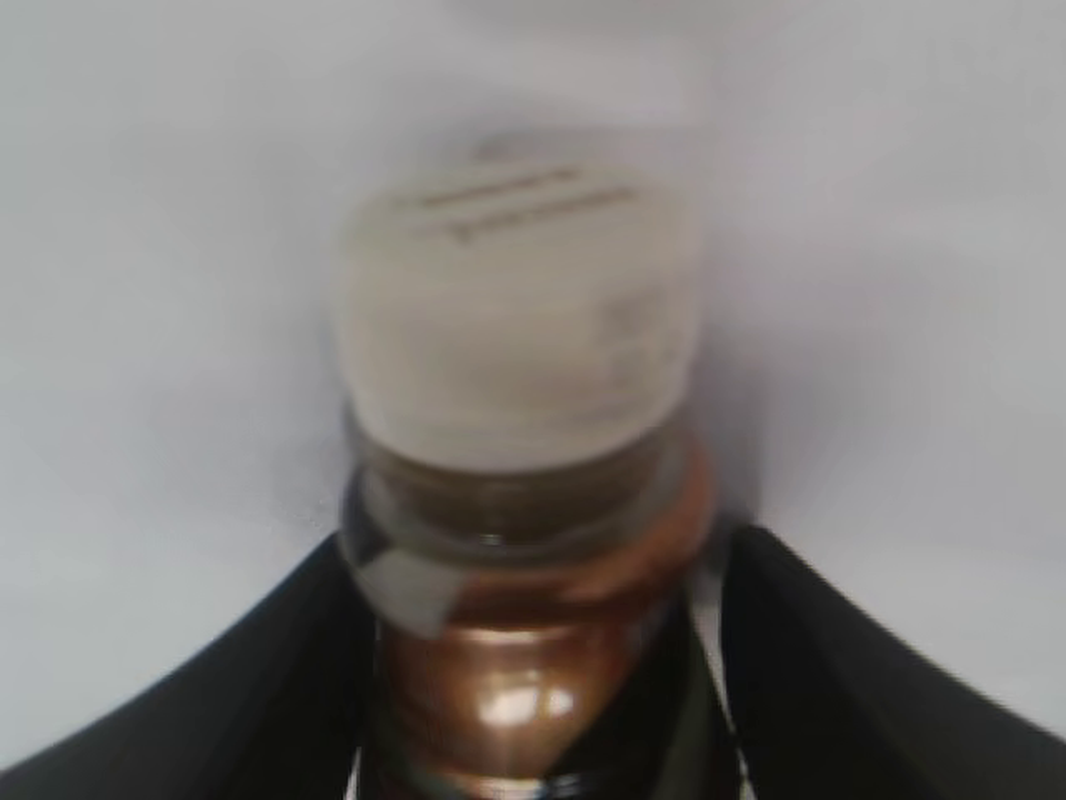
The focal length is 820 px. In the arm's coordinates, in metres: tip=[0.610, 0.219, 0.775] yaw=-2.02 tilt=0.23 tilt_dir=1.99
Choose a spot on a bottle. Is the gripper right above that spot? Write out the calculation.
Bottle: pixel (518, 634)
Where the gripper would land: (556, 554)
Gap right in the picture ≈ 0.000 m
Gap up in the picture ≈ 0.025 m (measured in the arm's xy plane; from this camera angle, the point appears below the landing spot)
Picture right, in the arm's axes = (cos(yaw), sin(yaw)) = (cos(-2.02), sin(-2.02)) = (-0.434, -0.901)
Picture up, in the arm's axes = (-sin(yaw), cos(yaw)) = (0.901, -0.434)
Move = gap right × picture right + gap up × picture up = 0.000 × (-0.434, -0.901) + 0.025 × (0.901, -0.434) = (0.023, -0.011) m
Goal = tip + move = (0.610, 0.219) + (0.023, -0.011) = (0.633, 0.208) m
Distance to move = √(0.023² + (-0.011)²) = 0.025 m
Lined up (within 0.02 m)? 0.025 ≥ 0.02, so no
